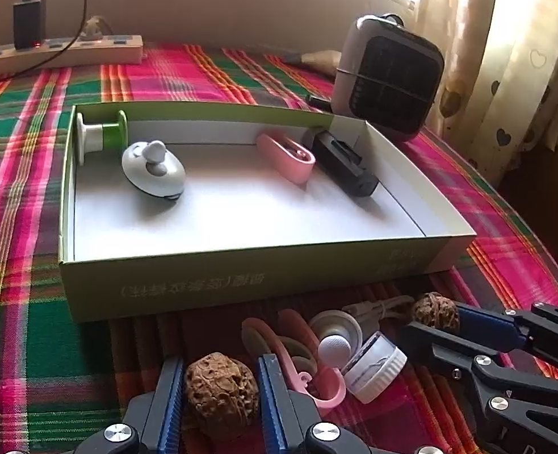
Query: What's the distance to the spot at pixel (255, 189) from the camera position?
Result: Around 0.226 meters.
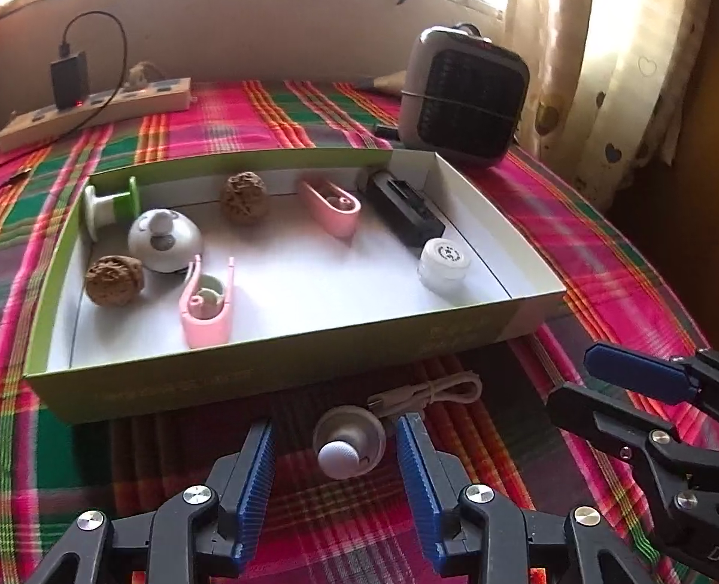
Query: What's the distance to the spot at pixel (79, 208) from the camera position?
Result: Around 0.153 meters.
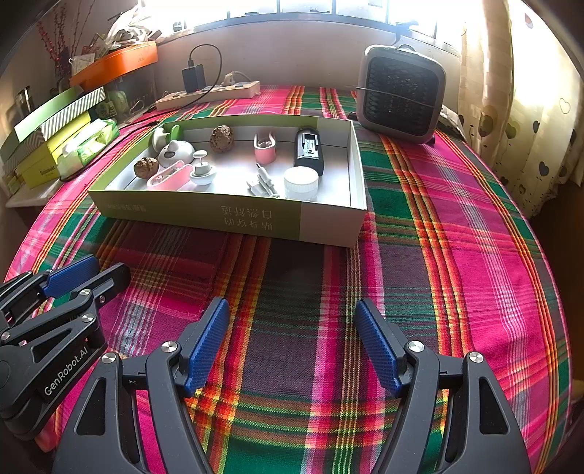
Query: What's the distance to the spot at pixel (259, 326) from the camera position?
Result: Around 0.116 meters.
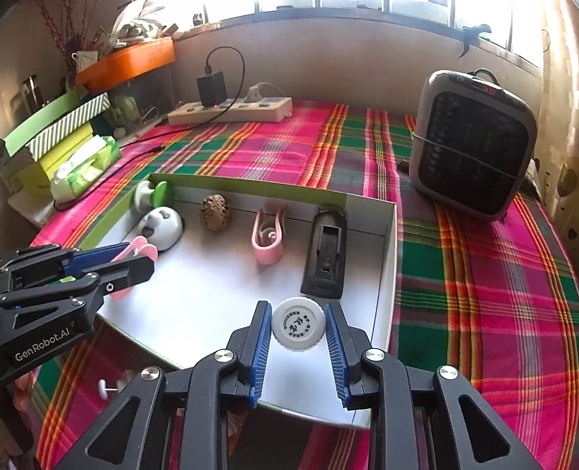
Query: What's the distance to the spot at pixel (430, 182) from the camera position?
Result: Around 0.204 meters.
